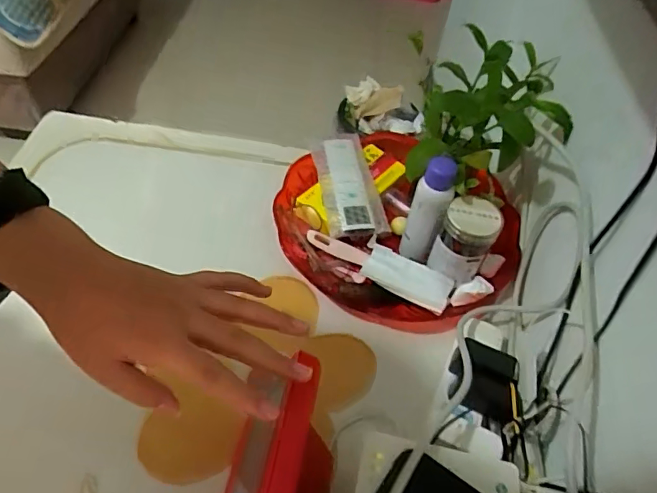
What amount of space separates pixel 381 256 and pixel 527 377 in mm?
215

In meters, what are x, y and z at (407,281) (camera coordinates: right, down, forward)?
(0.100, 0.044, 0.614)

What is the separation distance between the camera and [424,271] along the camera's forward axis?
620 millimetres

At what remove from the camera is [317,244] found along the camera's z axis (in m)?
0.625

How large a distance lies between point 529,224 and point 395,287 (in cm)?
19.1

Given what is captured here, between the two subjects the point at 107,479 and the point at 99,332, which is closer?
the point at 99,332

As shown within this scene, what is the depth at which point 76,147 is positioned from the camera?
32.54 inches

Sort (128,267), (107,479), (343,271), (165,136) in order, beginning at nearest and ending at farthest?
(128,267), (107,479), (343,271), (165,136)

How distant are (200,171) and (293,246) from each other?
263 mm

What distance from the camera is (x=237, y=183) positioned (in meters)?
0.812

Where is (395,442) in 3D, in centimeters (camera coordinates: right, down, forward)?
(5.5, 16.1, 39.9)

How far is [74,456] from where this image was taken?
0.510 m

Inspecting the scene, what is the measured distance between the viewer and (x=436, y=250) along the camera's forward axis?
60.6 centimetres

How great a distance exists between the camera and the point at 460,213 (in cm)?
56.6

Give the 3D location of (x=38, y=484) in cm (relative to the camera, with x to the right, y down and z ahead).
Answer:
(-29.6, 24.3, 49.7)

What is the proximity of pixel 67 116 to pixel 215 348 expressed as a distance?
669 mm

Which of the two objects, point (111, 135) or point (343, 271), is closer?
point (343, 271)

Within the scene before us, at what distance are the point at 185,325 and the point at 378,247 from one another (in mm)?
354

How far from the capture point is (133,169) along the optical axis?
2.746 feet

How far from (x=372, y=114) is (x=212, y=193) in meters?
0.483

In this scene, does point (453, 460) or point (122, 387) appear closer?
point (122, 387)

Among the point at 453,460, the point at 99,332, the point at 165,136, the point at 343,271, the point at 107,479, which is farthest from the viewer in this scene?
the point at 165,136

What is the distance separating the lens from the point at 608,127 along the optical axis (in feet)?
1.586
